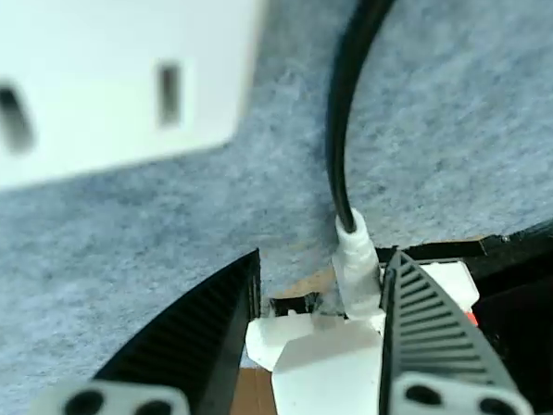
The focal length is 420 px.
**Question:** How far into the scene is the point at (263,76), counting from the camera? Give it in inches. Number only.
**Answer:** 3

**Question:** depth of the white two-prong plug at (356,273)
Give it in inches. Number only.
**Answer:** 5

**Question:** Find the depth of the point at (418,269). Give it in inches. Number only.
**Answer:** 4

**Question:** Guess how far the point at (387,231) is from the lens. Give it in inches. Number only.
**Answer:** 5

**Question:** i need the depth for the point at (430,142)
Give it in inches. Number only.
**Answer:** 4

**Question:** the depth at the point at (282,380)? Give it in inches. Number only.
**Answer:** 5

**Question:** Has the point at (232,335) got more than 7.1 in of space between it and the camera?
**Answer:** Nope.

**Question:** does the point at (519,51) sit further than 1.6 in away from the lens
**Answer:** Yep.

